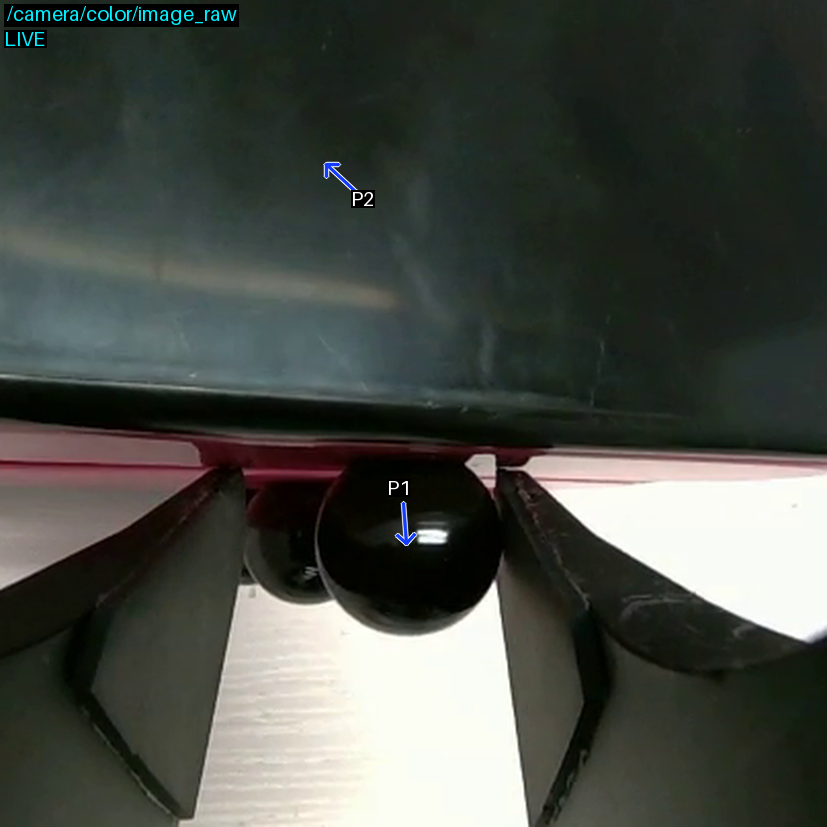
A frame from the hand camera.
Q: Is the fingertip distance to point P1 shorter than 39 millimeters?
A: Yes.
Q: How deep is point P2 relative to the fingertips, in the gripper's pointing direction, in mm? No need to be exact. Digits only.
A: 10
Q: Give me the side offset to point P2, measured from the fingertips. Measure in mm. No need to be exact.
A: left: 4
